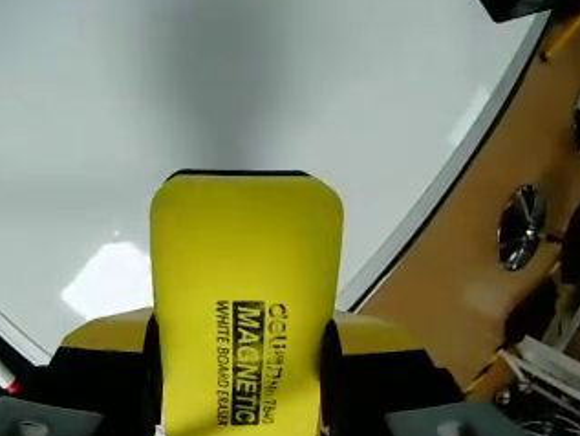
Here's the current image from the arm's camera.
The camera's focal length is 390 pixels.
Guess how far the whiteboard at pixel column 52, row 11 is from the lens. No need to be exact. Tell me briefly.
I'd estimate 189 millimeters.
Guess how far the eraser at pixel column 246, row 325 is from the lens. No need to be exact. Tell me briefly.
I'd estimate 91 millimeters.
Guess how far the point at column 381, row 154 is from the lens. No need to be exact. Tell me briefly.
I'd estimate 287 millimeters.
